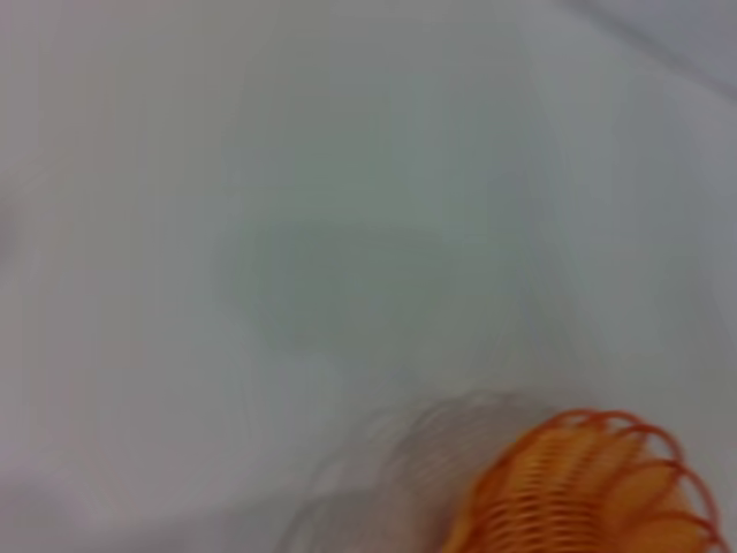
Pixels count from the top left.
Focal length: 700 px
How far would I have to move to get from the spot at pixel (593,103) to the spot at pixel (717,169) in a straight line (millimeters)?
About 187 millimeters, straight-line.
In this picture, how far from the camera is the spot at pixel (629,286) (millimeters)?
It's 470 millimeters away.
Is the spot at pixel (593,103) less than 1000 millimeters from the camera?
Yes
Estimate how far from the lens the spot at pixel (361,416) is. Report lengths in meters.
Estimated at 0.314 meters.
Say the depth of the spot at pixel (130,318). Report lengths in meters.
The spot at pixel (130,318) sits about 0.276 meters away.
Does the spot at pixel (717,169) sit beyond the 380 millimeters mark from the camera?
Yes
